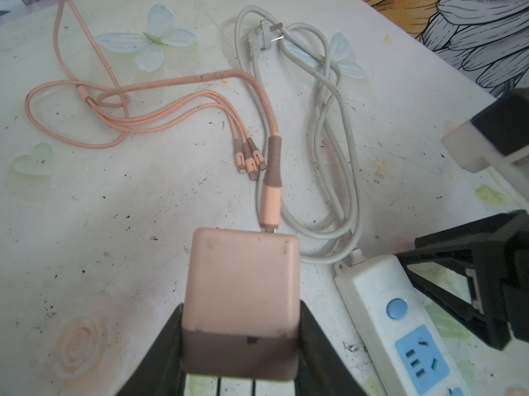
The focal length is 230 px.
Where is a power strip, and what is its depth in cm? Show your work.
Location: (413, 363)
Endpoints: (367, 348), (428, 316)
Size in the image = √((428 - 367)² + (348 - 316)²) = 69 px
Real size ≈ 5.5 cm
Depth = focal length · real size / size in the image = 230 · 5.5 / 69 = 18.3 cm
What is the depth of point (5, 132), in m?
0.22
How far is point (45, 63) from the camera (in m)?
0.25
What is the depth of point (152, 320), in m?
0.18
